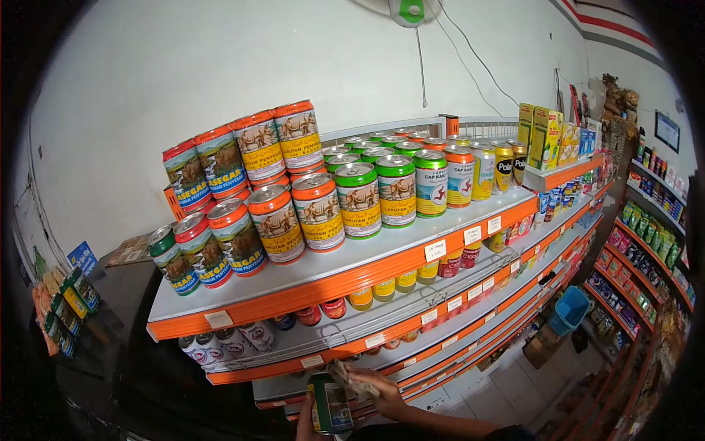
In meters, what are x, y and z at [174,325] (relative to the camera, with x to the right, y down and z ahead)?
(-0.290, 0.154, 0.240)

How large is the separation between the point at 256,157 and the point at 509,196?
54.0cm

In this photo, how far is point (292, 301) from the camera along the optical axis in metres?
0.307

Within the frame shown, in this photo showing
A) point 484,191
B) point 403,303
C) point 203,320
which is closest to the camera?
point 203,320

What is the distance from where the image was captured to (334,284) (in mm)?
317

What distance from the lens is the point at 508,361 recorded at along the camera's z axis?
54.61 inches

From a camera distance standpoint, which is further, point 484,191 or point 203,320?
point 484,191

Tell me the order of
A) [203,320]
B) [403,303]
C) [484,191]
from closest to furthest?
[203,320], [484,191], [403,303]

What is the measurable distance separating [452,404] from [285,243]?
1768 mm

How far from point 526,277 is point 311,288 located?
93.7cm

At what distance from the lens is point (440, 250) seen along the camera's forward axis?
0.354 metres

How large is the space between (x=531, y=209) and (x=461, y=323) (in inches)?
17.09

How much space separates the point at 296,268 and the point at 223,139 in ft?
0.748

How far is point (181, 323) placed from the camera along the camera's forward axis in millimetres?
247

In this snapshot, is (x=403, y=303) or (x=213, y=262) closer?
(x=213, y=262)

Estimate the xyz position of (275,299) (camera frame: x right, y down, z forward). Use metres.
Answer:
(-0.121, 0.105, 0.300)

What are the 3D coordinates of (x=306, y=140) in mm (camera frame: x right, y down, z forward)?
(-78, -130, 317)

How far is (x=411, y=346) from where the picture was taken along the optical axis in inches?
24.45

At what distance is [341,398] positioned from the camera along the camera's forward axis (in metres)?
0.291

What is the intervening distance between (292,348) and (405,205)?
35.1cm

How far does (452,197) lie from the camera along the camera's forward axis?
406 mm

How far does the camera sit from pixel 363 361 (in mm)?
607
